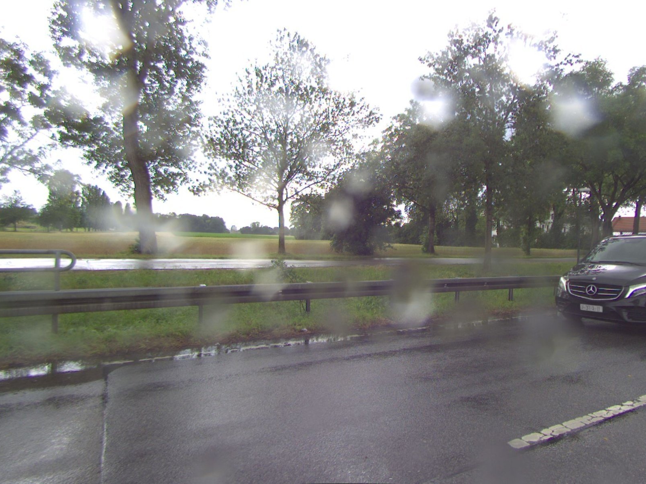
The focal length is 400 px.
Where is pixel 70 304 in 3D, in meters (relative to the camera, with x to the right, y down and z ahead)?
(-3.49, 0.83, 5.78)

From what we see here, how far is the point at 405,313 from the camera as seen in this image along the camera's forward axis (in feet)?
26.1

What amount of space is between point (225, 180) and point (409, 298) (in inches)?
659

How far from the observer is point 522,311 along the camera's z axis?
357 inches

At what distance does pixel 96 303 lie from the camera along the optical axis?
233 inches

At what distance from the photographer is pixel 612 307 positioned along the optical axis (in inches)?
301

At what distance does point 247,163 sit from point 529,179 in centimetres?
1598

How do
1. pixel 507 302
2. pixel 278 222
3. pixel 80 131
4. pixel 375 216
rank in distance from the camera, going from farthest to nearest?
pixel 375 216
pixel 278 222
pixel 80 131
pixel 507 302

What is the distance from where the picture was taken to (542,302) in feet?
32.0

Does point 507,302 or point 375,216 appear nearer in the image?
point 507,302

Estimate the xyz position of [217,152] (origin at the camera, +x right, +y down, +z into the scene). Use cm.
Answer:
(-611, -504, 2372)

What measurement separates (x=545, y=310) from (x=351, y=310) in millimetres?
4755

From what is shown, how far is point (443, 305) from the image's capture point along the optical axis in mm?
9015

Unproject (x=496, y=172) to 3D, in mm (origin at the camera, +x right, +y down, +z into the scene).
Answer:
(8004, -3070, 17826)

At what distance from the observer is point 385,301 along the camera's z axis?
336 inches

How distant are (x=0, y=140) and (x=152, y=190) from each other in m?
7.23

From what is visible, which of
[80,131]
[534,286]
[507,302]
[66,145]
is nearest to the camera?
[507,302]

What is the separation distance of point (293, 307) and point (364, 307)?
1636 mm

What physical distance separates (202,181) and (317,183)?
8187mm

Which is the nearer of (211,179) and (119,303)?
(119,303)

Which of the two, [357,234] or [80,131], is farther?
[357,234]

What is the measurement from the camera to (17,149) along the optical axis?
18384 millimetres

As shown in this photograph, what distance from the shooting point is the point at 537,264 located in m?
24.3
